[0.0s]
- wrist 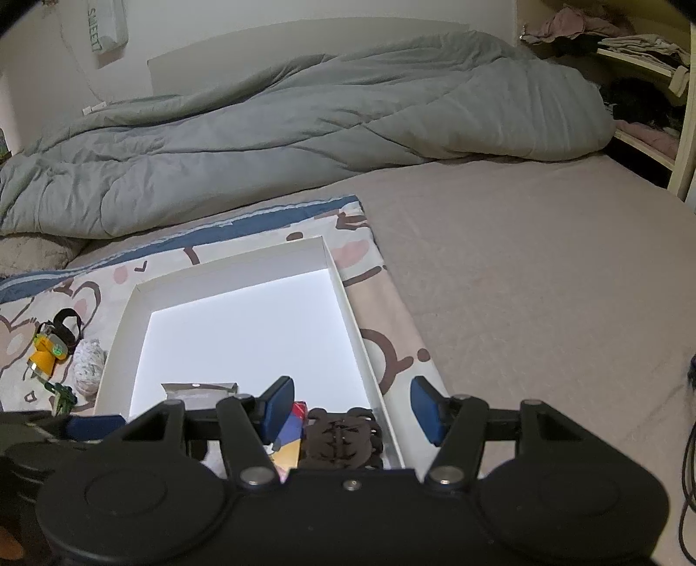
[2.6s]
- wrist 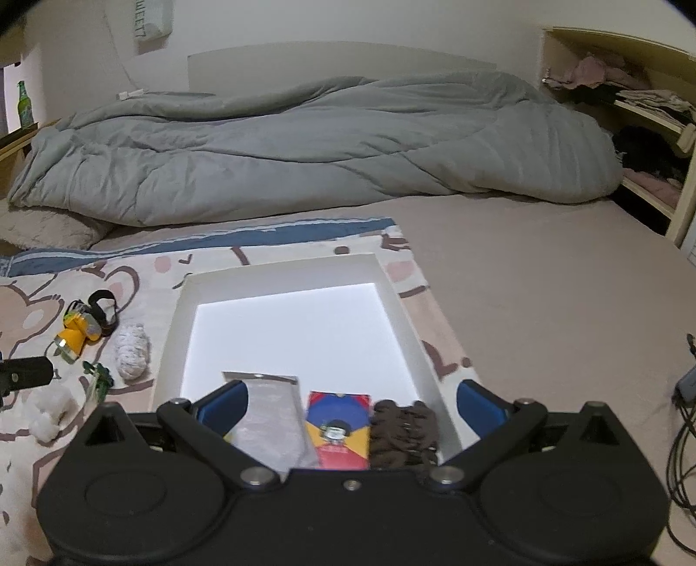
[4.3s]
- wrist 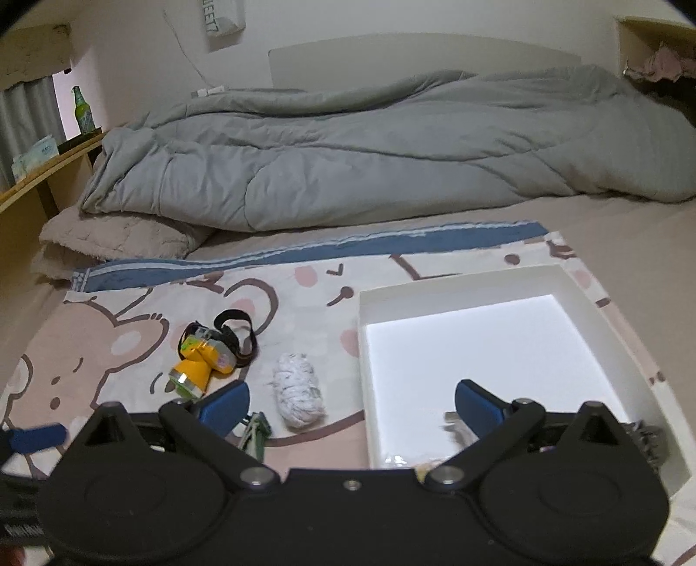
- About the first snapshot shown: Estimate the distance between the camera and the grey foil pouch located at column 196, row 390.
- 28.4 centimeters.
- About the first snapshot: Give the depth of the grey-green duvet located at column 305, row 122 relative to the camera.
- It's roughly 60.0 centimeters from the lens.
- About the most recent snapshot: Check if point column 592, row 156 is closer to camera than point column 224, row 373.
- no
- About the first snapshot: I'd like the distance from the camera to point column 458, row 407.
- Approximately 9.2 centimeters.
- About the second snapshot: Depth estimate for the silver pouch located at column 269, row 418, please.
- Somewhere near 27.5 centimeters.
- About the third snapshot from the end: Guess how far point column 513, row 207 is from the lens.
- It's roughly 53.0 centimeters from the lens.
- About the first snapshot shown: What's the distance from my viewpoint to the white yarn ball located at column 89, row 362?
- 30.1 centimeters from the camera.
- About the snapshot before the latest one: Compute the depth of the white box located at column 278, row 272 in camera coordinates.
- Looks like 44.8 centimeters.
